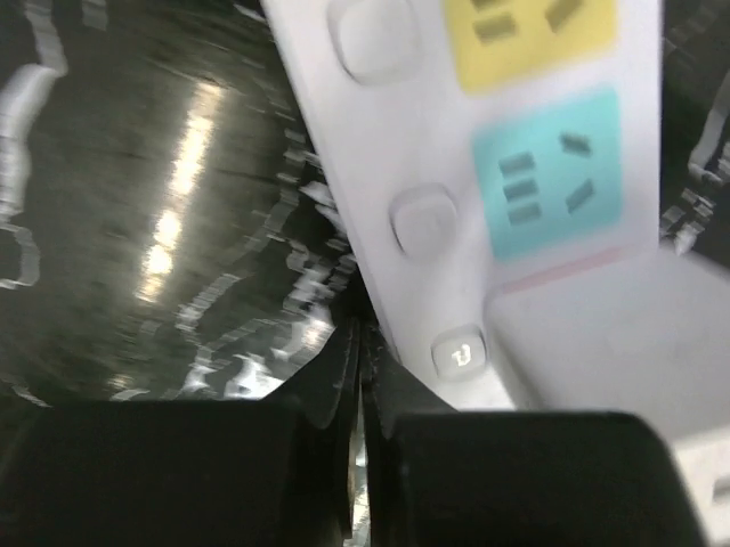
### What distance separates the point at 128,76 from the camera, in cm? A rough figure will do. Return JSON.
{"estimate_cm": 11}

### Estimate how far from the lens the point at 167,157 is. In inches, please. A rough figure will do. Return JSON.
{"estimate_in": 5}

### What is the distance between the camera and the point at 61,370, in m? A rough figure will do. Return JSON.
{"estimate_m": 0.15}

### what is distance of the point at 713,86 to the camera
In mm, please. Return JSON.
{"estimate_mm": 129}

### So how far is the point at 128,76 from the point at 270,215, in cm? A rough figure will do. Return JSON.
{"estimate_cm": 5}

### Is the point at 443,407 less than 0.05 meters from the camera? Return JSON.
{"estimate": false}

